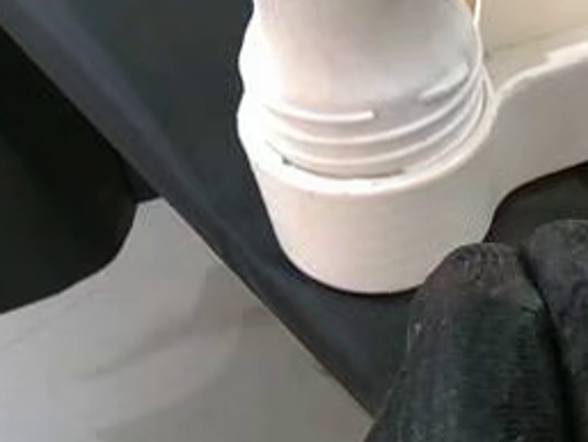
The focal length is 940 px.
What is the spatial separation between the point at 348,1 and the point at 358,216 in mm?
47

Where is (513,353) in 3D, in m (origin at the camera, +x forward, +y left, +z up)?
(0.068, -0.016, -0.010)

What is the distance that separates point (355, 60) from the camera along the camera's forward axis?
17.4 cm

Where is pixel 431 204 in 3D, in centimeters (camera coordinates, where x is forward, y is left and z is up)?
(19.2, -2.9, 0.3)

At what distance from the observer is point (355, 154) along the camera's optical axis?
185 millimetres

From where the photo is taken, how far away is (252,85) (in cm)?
19.3

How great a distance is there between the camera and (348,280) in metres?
0.21

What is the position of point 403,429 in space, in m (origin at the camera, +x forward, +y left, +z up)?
(0.066, -0.008, -0.015)

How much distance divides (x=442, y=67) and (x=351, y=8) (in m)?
0.02

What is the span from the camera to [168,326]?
95.9 centimetres

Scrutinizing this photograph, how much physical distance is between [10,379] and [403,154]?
837 millimetres

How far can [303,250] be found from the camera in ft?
0.68

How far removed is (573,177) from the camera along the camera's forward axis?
217 mm

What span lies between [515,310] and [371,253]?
126 millimetres

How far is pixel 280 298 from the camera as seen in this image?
215mm

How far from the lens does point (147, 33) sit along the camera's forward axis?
28.6 cm
